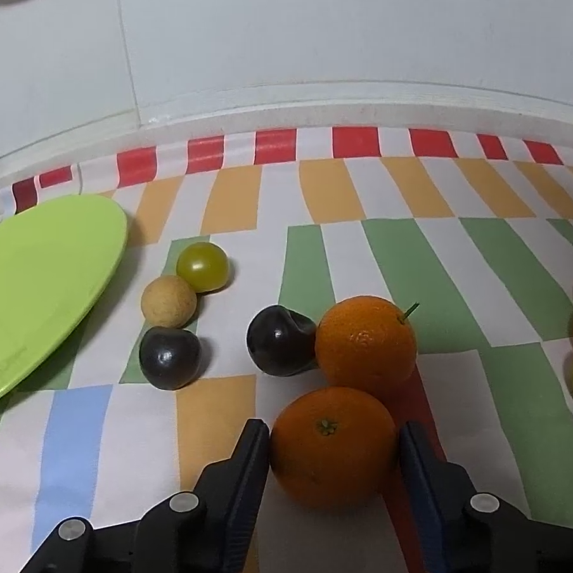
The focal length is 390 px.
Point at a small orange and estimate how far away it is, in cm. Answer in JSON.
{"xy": [336, 437], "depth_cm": 10.9}
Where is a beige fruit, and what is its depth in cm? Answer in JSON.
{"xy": [167, 299], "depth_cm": 17.1}
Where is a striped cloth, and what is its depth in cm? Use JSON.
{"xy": [487, 231], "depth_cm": 24.4}
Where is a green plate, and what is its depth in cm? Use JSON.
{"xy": [19, 291], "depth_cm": 20.2}
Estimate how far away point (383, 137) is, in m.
0.33
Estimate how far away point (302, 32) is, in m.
0.27
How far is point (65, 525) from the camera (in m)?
0.06
